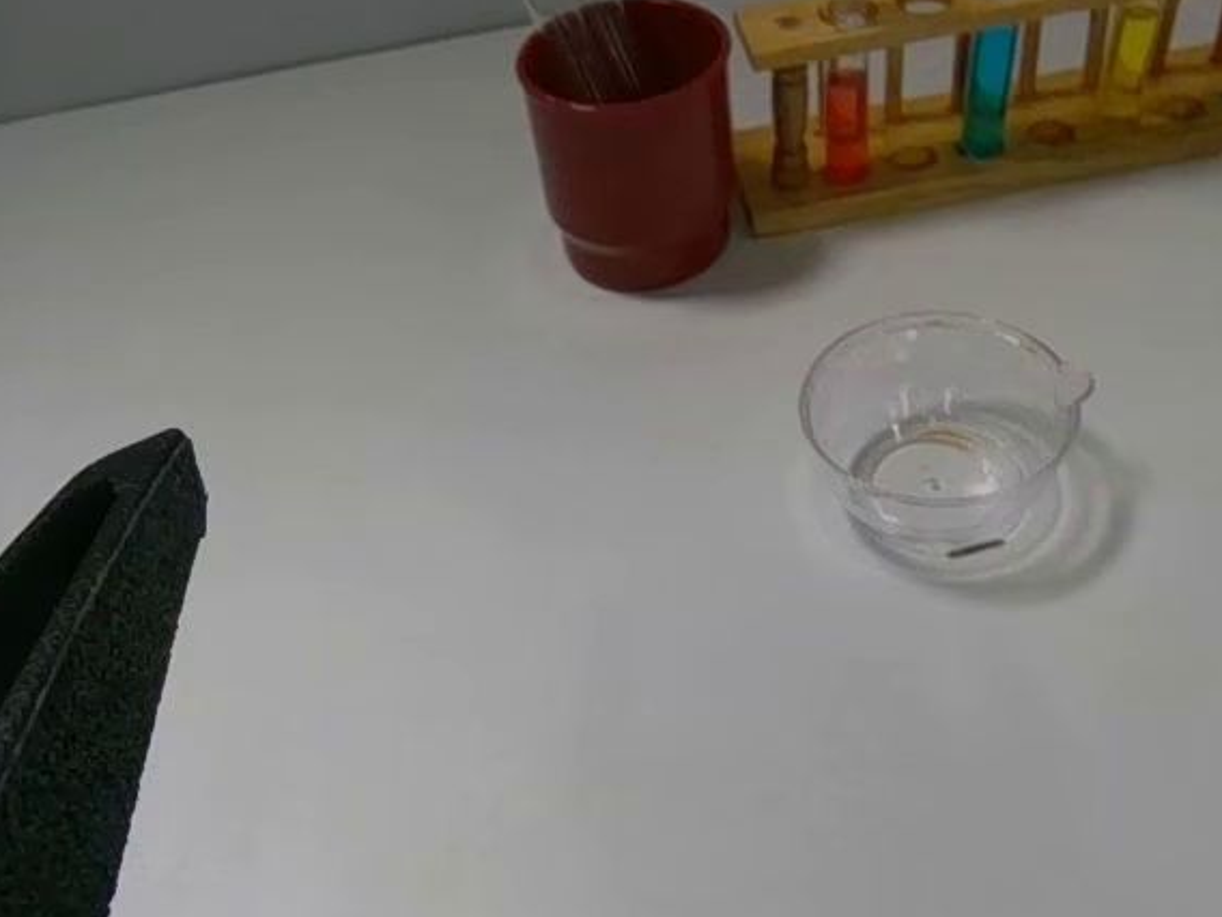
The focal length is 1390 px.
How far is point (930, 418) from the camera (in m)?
0.484
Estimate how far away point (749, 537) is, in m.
0.462
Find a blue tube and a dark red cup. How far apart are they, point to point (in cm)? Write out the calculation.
Blue tube: at (990, 69), depth ≈ 54.4 cm
Dark red cup: at (635, 162), depth ≈ 50.4 cm
Offset across the image ≈ 14.7 cm
Depth offset = 54.4 - 50.4 = 4.0 cm
Distance = √(offset across the image² + depth offset²) = √(14.7² + 4.0²) = 15.2 cm
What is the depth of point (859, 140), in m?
0.556
